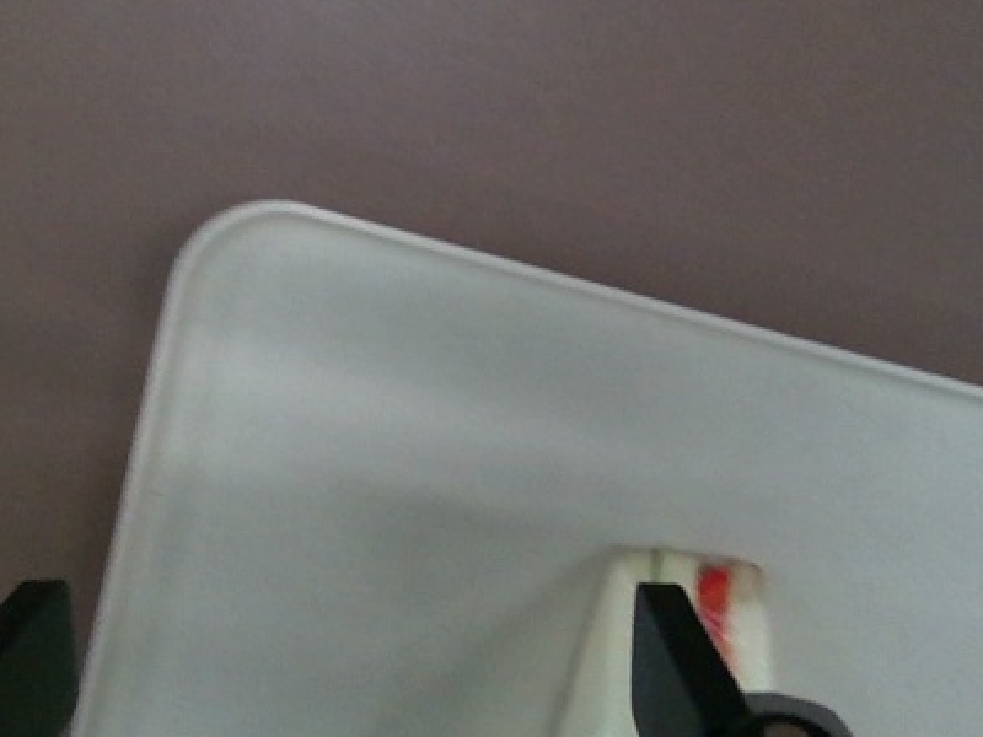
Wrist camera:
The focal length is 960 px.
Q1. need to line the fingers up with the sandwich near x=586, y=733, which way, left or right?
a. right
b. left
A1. a

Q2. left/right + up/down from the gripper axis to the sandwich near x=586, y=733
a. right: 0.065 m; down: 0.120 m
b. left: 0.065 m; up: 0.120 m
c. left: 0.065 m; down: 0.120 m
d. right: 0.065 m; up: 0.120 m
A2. a

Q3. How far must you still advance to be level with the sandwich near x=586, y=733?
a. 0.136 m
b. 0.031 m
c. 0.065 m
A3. a

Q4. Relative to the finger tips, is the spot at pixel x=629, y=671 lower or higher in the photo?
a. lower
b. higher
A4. a

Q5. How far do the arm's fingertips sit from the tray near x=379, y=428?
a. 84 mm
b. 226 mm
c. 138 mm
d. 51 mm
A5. c

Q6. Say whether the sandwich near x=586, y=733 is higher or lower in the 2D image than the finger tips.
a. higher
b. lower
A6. b

